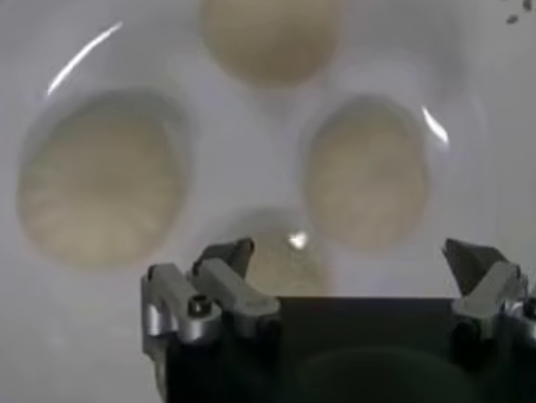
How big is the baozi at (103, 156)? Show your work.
Physical size ≈ 9.9 cm
Edges: (103, 95), (103, 270)
Size in pixels = 270 − 95 = 175 px
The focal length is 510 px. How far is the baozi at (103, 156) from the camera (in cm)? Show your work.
Depth = focal length × physical size / size in pixels = 510 × 9.9 / 175 = 28.9 cm
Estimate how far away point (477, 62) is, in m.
0.348
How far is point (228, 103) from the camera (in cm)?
30.2
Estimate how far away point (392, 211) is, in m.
0.328
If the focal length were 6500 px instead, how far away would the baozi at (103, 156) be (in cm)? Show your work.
Depth = focal length × physical size / size in pixels = 6500 × 9.9 / 175 = 367.7 cm
